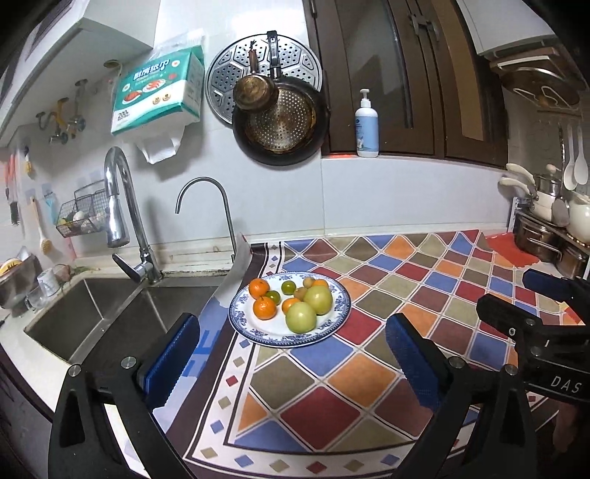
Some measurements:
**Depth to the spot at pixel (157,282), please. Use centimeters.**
56.8

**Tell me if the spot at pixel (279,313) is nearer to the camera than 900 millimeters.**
Yes

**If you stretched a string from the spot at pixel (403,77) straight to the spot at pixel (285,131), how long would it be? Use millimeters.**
432

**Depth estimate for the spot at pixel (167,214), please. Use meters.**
0.594

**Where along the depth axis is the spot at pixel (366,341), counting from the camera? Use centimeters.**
31.2

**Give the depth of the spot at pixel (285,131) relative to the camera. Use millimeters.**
460

